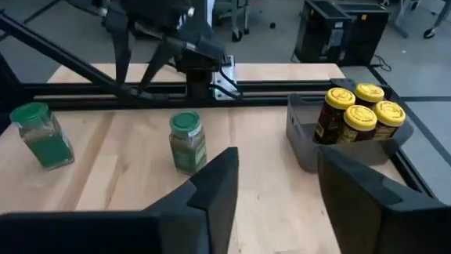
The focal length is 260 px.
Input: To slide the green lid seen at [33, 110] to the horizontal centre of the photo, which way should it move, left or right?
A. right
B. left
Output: A
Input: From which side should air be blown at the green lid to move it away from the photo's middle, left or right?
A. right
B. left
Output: A
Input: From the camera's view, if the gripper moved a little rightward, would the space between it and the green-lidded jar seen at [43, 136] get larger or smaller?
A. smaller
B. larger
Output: B
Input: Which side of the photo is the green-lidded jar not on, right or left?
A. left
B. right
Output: B
